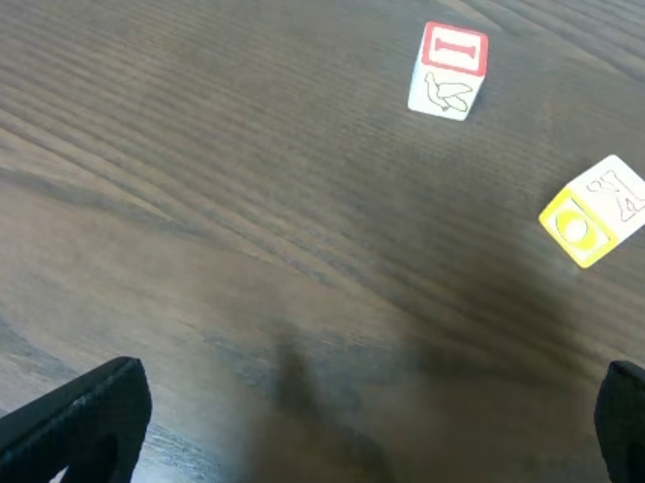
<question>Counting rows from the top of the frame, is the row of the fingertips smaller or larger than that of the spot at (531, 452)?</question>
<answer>smaller</answer>
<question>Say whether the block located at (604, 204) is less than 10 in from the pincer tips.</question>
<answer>yes</answer>
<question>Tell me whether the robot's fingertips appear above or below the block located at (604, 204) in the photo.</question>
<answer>below</answer>
